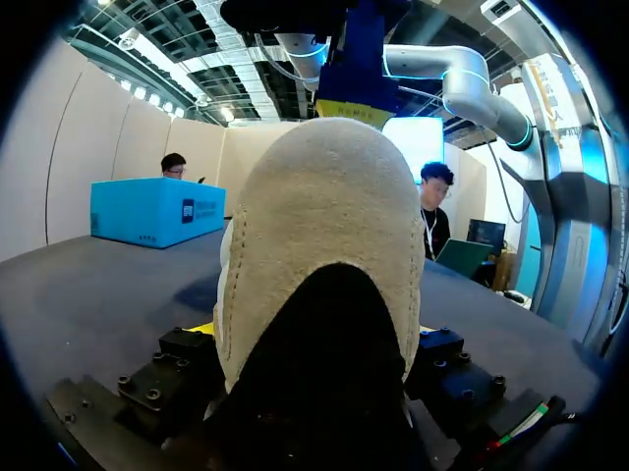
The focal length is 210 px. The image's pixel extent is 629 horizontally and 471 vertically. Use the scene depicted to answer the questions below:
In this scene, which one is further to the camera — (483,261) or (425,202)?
(425,202)

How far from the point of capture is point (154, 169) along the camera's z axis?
1.729 meters

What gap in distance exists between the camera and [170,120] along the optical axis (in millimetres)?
1717

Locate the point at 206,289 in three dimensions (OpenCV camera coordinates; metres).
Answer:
(-0.122, 0.058, 0.214)

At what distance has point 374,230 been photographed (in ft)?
0.245

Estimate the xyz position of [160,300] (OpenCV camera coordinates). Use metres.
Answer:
(-0.154, 0.062, 0.163)

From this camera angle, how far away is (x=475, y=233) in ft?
6.490

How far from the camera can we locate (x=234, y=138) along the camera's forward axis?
2.342 metres

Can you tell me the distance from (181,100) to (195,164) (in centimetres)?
373.6

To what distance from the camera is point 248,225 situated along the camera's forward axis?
73mm

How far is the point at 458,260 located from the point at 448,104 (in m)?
0.703

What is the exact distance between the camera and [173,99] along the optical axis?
11.260 ft

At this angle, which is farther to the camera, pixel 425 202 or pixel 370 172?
pixel 425 202

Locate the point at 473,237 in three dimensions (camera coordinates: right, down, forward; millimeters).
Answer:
(1980, -25, 2010)

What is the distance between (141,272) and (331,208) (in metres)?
0.286

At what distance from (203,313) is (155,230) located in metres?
0.274

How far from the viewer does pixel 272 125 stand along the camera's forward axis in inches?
89.17

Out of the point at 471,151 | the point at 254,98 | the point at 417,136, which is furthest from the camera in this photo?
the point at 254,98

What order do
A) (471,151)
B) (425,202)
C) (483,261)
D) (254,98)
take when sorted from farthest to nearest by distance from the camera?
(254,98)
(471,151)
(425,202)
(483,261)

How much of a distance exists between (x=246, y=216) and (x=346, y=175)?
40 mm

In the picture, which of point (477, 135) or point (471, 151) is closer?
point (471, 151)

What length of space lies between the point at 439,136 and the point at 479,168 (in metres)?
1.462

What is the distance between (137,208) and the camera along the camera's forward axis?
0.310 m
